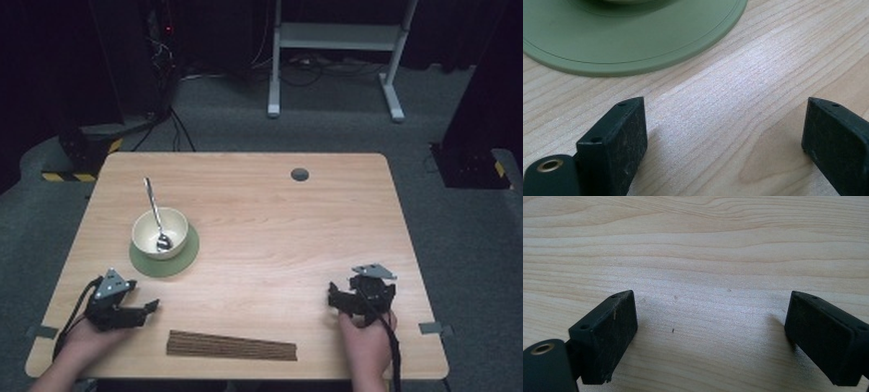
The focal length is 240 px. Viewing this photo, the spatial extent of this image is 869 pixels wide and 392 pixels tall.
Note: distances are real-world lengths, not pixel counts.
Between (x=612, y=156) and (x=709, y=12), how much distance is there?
105mm

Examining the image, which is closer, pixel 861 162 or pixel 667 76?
pixel 861 162

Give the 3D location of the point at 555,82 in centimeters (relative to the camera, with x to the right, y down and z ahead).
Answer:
(-7.2, -0.8, 12.2)

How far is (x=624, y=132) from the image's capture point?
0.072m

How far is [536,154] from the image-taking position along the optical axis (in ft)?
0.337

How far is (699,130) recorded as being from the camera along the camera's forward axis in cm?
10.7

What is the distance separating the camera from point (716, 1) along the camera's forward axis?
0.145m

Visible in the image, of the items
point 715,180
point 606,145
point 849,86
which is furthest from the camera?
point 849,86

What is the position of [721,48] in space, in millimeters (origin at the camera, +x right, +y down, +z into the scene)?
(14, -27, 131)

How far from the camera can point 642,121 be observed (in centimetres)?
8.8

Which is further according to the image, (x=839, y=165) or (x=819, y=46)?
(x=819, y=46)

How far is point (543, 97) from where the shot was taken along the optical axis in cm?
11.7

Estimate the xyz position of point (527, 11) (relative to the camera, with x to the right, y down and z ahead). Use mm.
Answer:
(-100, -52, 143)

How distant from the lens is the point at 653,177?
97 millimetres

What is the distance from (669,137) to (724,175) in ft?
0.095

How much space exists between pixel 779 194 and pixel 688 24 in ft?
0.323

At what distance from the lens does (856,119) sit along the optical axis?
7.0 centimetres

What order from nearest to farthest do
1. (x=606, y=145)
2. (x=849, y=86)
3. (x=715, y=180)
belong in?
(x=606, y=145), (x=715, y=180), (x=849, y=86)

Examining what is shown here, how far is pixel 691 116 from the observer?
0.111 metres

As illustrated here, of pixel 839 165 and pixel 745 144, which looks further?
pixel 745 144

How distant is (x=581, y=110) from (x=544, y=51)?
0.141 ft

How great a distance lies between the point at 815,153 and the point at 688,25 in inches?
3.66
